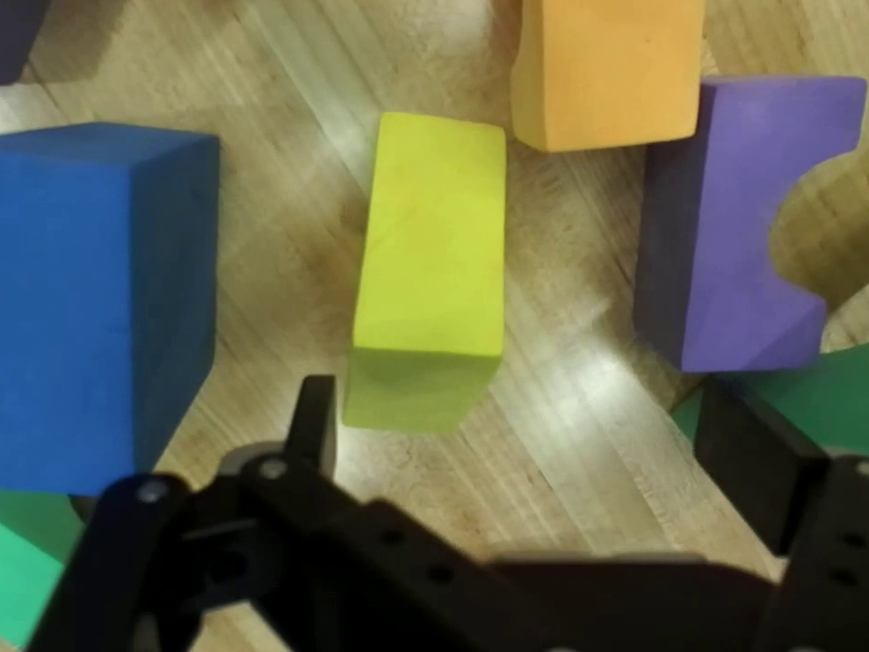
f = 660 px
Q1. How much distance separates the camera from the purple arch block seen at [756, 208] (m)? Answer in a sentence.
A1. The purple arch block seen at [756, 208] has a depth from the camera of 0.168 m.

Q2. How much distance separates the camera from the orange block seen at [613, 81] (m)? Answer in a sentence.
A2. The orange block seen at [613, 81] has a depth from the camera of 0.157 m.

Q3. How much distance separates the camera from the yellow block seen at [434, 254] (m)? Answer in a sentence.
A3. The yellow block seen at [434, 254] has a depth from the camera of 0.174 m.

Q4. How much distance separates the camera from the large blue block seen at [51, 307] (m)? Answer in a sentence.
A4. The large blue block seen at [51, 307] has a depth from the camera of 0.134 m.

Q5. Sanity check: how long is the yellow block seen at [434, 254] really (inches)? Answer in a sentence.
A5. The actual length of the yellow block seen at [434, 254] is close to 3.9 in.

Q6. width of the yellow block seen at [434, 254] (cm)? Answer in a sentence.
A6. Side to side, the width of the yellow block seen at [434, 254] is about 3.7 cm.

